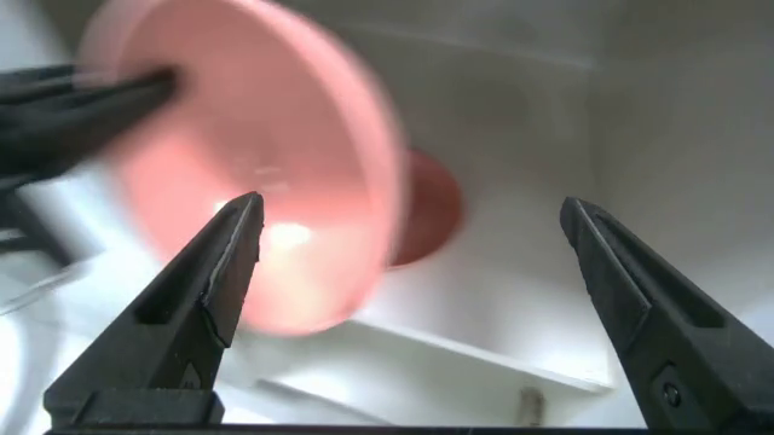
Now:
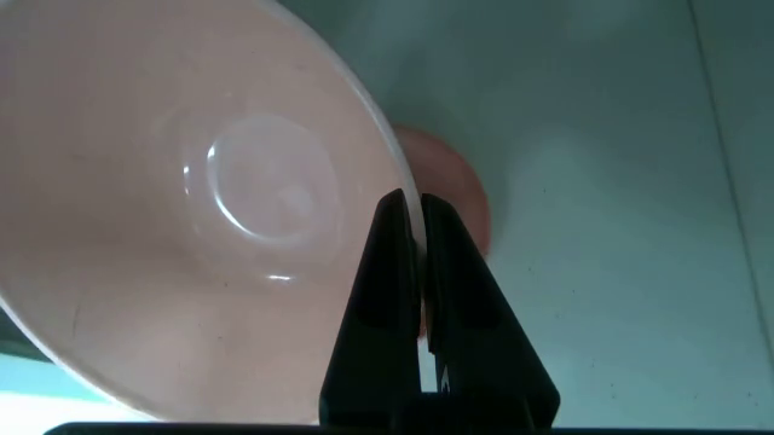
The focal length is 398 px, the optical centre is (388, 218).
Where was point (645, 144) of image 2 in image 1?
[560, 186]
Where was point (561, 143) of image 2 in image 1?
[511, 177]
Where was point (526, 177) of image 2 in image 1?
[487, 192]
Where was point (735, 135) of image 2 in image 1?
[610, 189]
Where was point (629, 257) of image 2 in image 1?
[543, 246]
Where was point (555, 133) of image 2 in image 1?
[508, 171]
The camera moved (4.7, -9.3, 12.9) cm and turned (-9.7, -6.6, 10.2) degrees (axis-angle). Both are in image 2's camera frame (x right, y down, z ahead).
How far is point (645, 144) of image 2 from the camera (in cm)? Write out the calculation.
In image 1: (560, 186)
Lens distortion: small
Without the rotation = (560, 186) rotated by (9.7, 6.6, -10.2) degrees = (609, 75)
Shift in y = 75 - 144 = -69 px
Pixels from centre = 75 - 218 = -143 px
Depth = (focal length * move down - pixels from centre * move ahead) / shift = (398 * (-9.3) - (-143) * 12.9) / (-69) = (-3701.4 - (-1844.7)) / (-69) = -1856.7 / (-69) = 26.9 cm
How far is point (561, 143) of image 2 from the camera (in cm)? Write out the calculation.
In image 1: (511, 177)
Lens distortion: small
Without the rotation = (511, 177) rotated by (9.7, 6.6, -10.2) degrees = (553, 76)
Shift in y = 76 - 143 = -67 px
Pixels from centre = 76 - 218 = -142 px
Depth = (focal length * move down - pixels from centre * move ahead) / shift = (398 * (-9.3) - (-142) * 12.9) / (-67) = (-3701.4 - (-1831.8)) / (-67) = -1869.6 / (-67) = 27.9 cm
